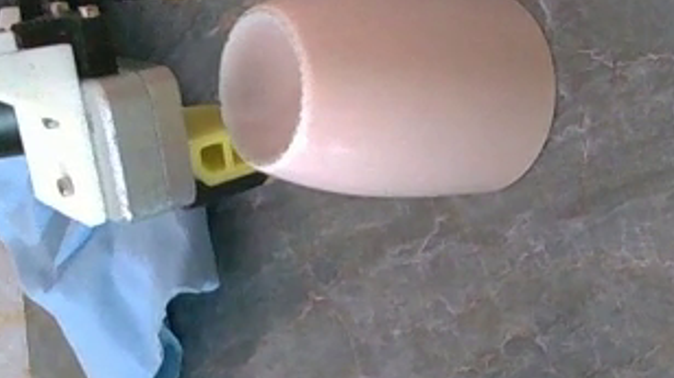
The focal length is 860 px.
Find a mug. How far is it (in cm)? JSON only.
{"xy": [362, 88], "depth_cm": 26.9}
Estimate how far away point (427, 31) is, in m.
0.286
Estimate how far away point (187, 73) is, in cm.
51.2
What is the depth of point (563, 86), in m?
0.318
